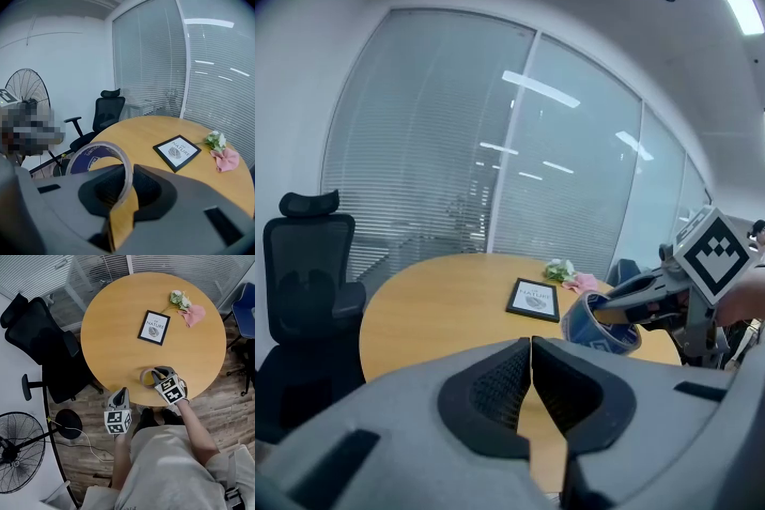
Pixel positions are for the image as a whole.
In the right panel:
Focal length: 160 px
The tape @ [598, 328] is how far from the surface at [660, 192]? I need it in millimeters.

1897 millimeters.

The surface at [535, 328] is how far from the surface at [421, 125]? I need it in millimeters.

1051 millimeters.

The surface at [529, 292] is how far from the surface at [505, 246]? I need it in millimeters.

500 millimeters.

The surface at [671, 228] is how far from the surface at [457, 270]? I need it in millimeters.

2265 millimeters.

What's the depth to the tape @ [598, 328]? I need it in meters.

0.135 meters.

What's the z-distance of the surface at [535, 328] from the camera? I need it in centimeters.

38.0 centimeters.

